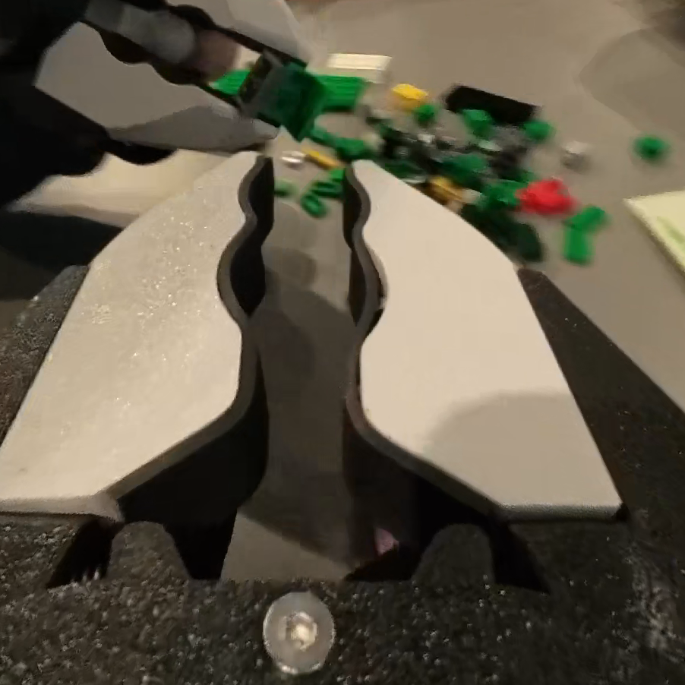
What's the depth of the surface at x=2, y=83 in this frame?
194 millimeters
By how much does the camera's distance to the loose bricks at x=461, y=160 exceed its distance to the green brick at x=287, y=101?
138 millimeters
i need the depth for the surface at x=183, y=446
71 millimeters
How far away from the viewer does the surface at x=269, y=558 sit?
210 millimeters
